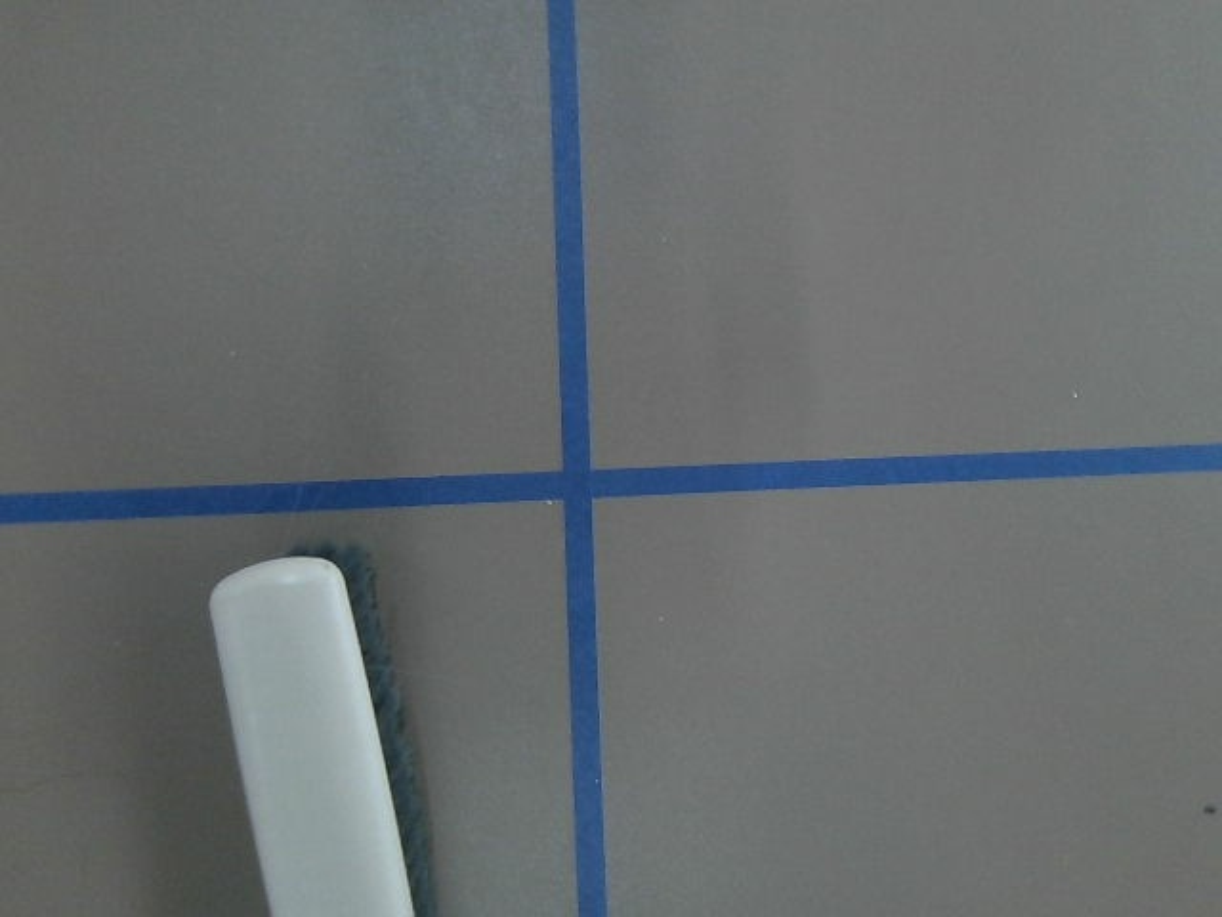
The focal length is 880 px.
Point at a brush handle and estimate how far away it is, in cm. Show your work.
Pixel: (312, 765)
Opposite edges: (240, 758), (376, 731)
Apparent size = sqrt((376 - 240)^2 + (758 - 731)^2) = 139 px
Real size: about 3.7 cm
Depth = focal length * real size / apparent size = 880 * 3.7 / 139 = 23.4 cm
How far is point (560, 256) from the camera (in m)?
0.31
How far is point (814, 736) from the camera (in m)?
0.31
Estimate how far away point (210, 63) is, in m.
0.30
